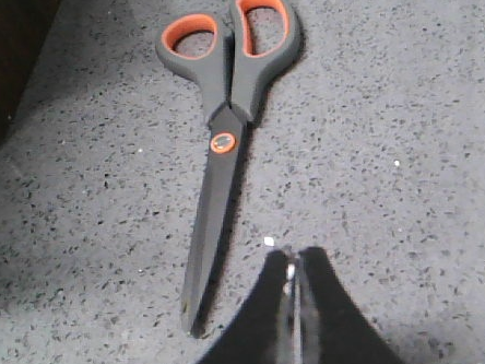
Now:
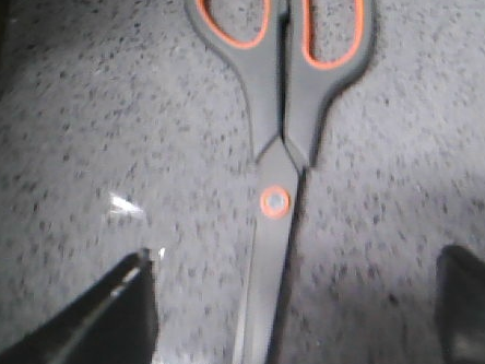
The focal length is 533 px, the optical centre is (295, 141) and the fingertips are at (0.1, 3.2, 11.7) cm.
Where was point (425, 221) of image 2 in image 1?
[356, 140]
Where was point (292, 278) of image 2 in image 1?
[242, 200]
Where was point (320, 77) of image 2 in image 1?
[257, 62]
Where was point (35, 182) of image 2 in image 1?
[31, 179]
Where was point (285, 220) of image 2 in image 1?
[232, 153]
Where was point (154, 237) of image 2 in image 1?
[125, 196]
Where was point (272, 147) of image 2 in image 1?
[221, 112]
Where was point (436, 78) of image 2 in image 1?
[354, 55]
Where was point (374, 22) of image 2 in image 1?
[301, 33]
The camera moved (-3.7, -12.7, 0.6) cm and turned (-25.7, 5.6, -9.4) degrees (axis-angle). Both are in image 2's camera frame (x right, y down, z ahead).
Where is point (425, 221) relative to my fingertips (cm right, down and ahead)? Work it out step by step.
Same point in image 1: (356, 140)
Lens distortion: small
Corrected for the turn = (356, 140) rotated by (25.7, -5.6, 9.4) degrees = (327, -108)
Parallax in y = -108 - 221 = -329 px
Pixels from centre = -108 - 141 = -249 px
Depth = (focal length · move down - pixels from centre · move ahead) / parallax = (533 · (-12.7) - (-249) · 0.6) / (-329) = (-6769.1 - (-149.4)) / (-329) = -6619.7 / (-329) = 20.1 cm
Right of the camera = (x - centre x) · depth / focal length = (425 - 295) · 20.1 / 533 = 4.9 cm
Down from the camera = (y - centre y) · depth / focal length = (221 - 141) · 20.1 / 533 = 3.0 cm
From the fingertips = (right, down, depth) - fingertips = (4.9, 3.0, 20.1) - (0.1, 3.2, 11.7) = (4.8, -0.2, 8.4) cm
Between the fingers? no
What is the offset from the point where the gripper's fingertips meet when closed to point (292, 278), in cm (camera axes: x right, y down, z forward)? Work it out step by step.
Same point in image 1: (242, 200)
Lens distortion: small
Corrected for the turn = (242, 200) rotated by (25.7, -5.6, 9.4) degrees = (195, -62)
Parallax in y = -62 - 278 = -340 px
Pixels from centre = -62 - 141 = -203 px
Depth = (focal length · move down - pixels from centre · move ahead) / parallax = (533 · (-12.7) - (-203) · 0.6) / (-340) = (-6769.1 - (-121.8)) / (-340) = -6647.3 / (-340) = 19.6 cm
Right of the camera = (x - centre x) · depth / focal length = (292 - 295) · 19.6 / 533 = -0.1 cm
Down from the camera = (y - centre y) · depth / focal length = (278 - 141) · 19.6 / 533 = 5.0 cm
From the fingertips = (right, down, depth) - fingertips = (-0.1, 5.0, 19.6) - (0.1, 3.2, 11.7) = (-0.2, 1.8, 7.9) cm
Between the fingers? no
